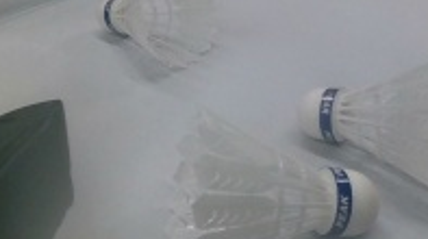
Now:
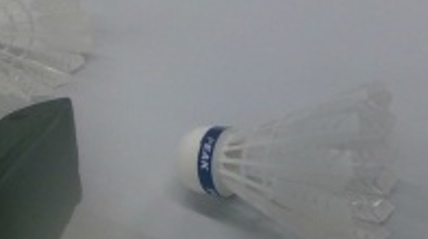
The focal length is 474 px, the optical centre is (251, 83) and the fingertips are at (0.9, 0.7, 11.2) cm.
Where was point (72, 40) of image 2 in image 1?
[202, 29]
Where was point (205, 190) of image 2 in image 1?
[323, 133]
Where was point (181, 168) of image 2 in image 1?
[302, 117]
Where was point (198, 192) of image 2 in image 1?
[315, 137]
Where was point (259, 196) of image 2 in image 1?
[367, 139]
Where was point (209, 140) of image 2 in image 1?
[329, 93]
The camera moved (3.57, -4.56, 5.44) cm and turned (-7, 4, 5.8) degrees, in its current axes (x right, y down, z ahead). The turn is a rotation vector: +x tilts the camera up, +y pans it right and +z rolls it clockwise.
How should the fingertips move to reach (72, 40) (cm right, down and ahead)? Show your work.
Same point in image 1: (202, 29)
Lens distortion: small
With the camera's turn undone = (202, 29) rotated by (7, -4, -5.8) degrees = (158, -24)
Shift in x = 158 − 72 = 86 px
Pixels from centre = 158 − 251 = -93 px
Depth = (focal length × move right − pixels from centre × move ahead) ÷ shift = (474 × 3.57 − (-93) × 5.44) ÷ 86 = (1692.18 − (-505.92)) ÷ 86 = 2198.1 ÷ 86 = 25.6 cm
Right of the camera = (x − centre x) × depth ÷ focal length = (72 − 251) × 25.6 ÷ 474 = -9.7 cm
Down from the camera = (y − centre y) × depth ÷ focal length = (40 − 83) × 25.6 ÷ 474 = -2.3 cm
From the fingertips = (right, down, depth) − fingertips = (-9.7, -2.3, 25.6) − (0.9, 0.7, 11.2) = (-10.6, -3.0, 14.4) cm
Is that point where the fingertips would close? no
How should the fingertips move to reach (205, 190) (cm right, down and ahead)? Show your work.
Same point in image 1: (323, 133)
Lens distortion: small
With the camera's turn undone = (323, 133) rotated by (7, -4, -5.8) degrees = (291, 69)
Shift in y = 69 − 190 = -121 px
Pixels from centre = 69 − 83 = -14 px
Depth = (focal length × move down − pixels from centre × move ahead) ÷ shift = (474 × (-4.56) − (-14) × 5.44) ÷ (-121) = (-2161.44 − (-76.16)) ÷ (-121) = -2085.28 ÷ (-121) = 17.2 cm
Right of the camera = (x − centre x) × depth ÷ focal length = (205 − 251) × 17.2 ÷ 474 = -1.7 cm
Down from the camera = (y − centre y) × depth ÷ focal length = (190 − 83) × 17.2 ÷ 474 = 3.9 cm
From the fingertips = (right, down, depth) − fingertips = (-1.7, 3.9, 17.2) − (0.9, 0.7, 11.2) = (-2.6, 3.2, 6.0) cm
Is that point where the fingertips would close? no
